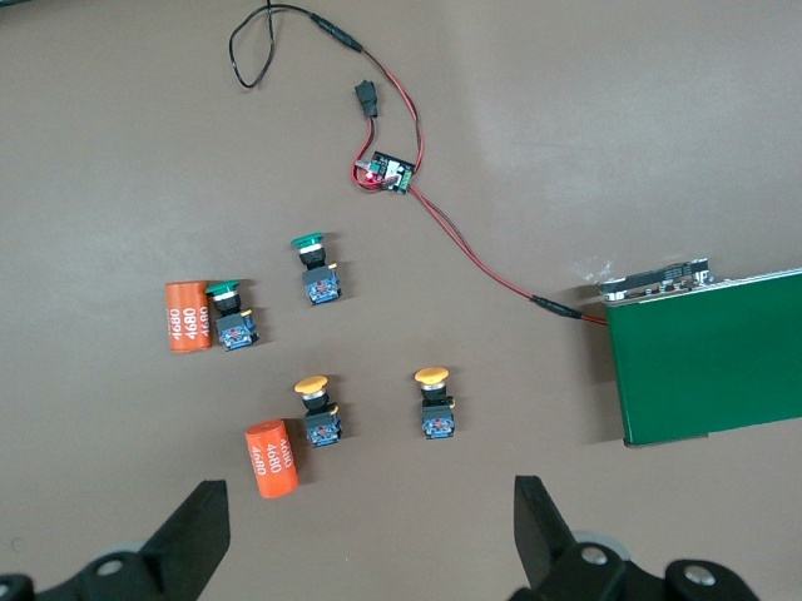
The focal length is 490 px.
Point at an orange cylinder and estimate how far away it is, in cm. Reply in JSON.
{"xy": [188, 303], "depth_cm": 55.1}
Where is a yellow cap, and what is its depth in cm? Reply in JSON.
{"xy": [430, 376], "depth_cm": 54.8}
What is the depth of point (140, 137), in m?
0.563
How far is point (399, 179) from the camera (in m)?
0.543
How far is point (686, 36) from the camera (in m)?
0.517
